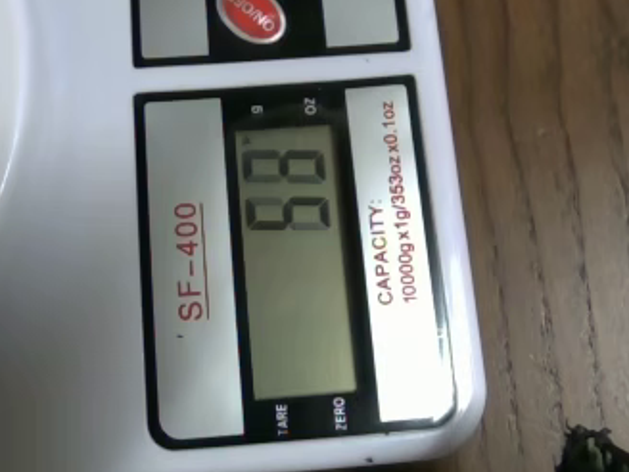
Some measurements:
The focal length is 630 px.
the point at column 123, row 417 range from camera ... 10.9 centimetres
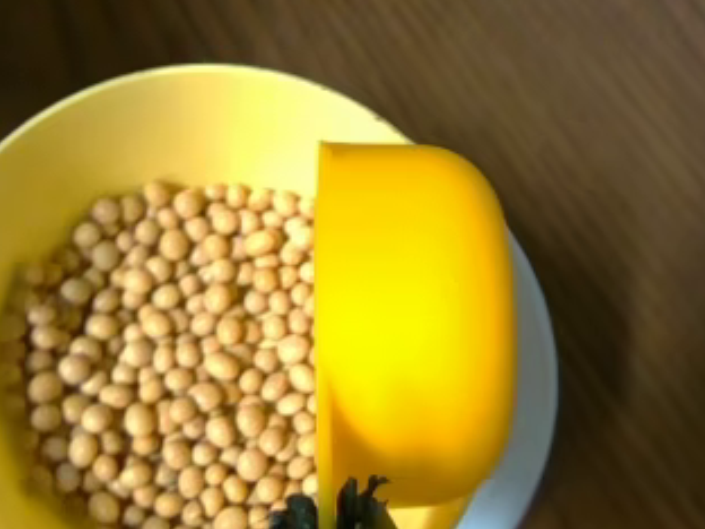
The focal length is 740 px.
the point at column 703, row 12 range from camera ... 27.1 centimetres
